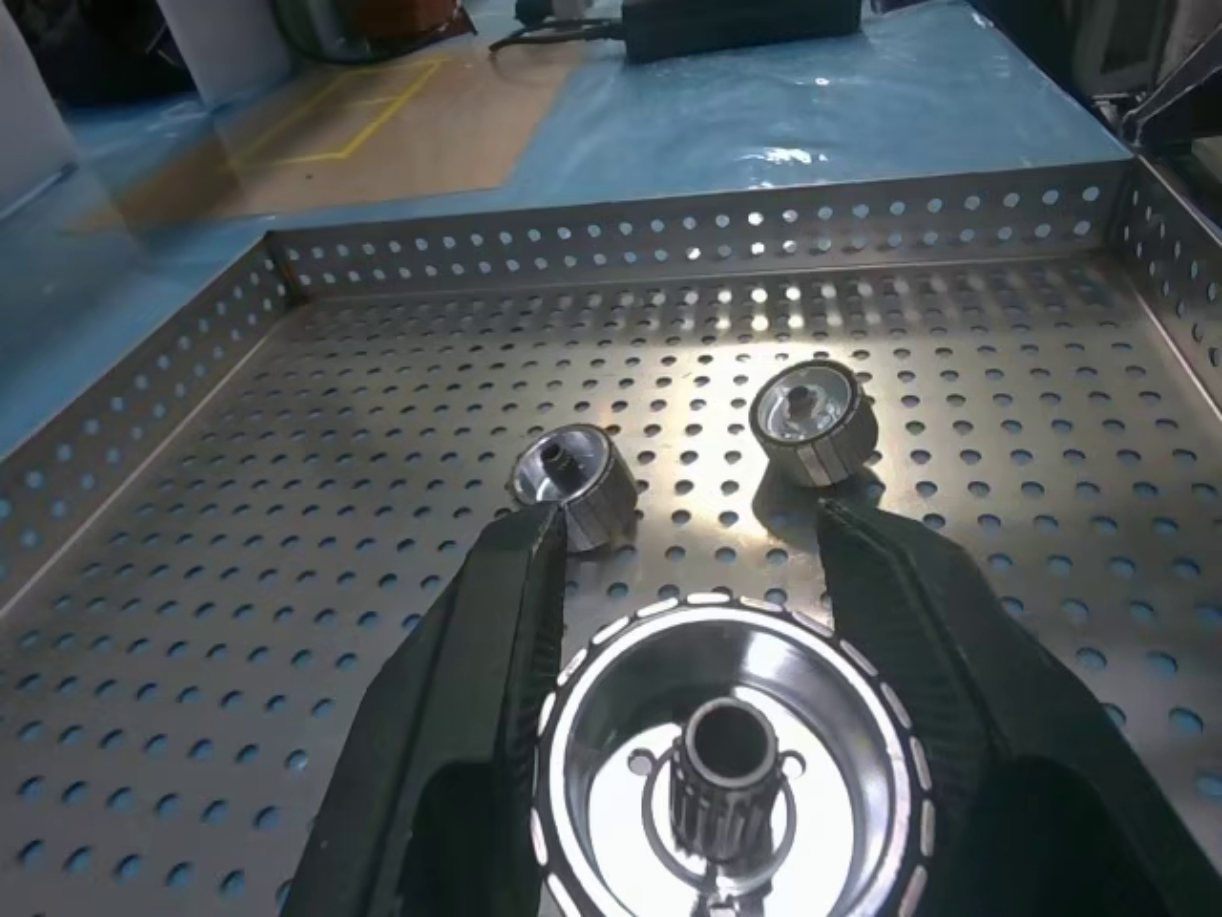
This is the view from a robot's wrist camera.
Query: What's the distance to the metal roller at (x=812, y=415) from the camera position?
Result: 22.5 centimetres
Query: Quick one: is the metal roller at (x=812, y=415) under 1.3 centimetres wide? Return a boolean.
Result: false
